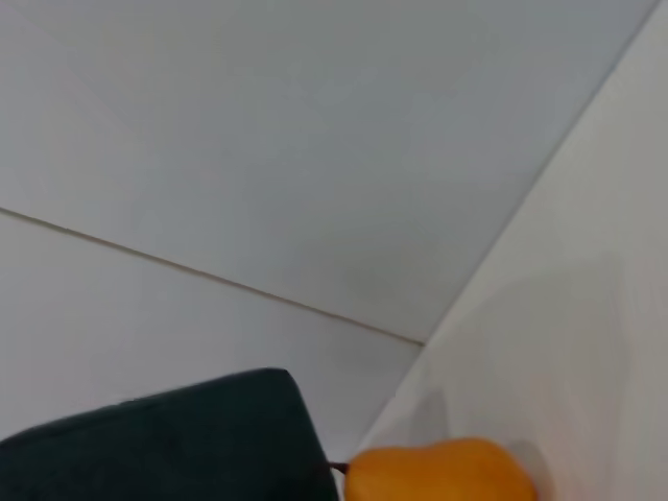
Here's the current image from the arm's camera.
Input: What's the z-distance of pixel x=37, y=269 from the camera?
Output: About 43.9cm.
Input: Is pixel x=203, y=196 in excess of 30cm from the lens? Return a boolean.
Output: True
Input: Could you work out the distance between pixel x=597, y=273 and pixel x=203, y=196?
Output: About 24.0cm, straight-line.
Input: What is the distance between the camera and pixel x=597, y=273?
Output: That's 29.5cm.
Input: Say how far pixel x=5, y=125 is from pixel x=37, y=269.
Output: About 10.5cm.
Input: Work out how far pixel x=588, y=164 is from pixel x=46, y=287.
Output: approx 36.3cm
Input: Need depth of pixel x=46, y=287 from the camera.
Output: 44.8cm.
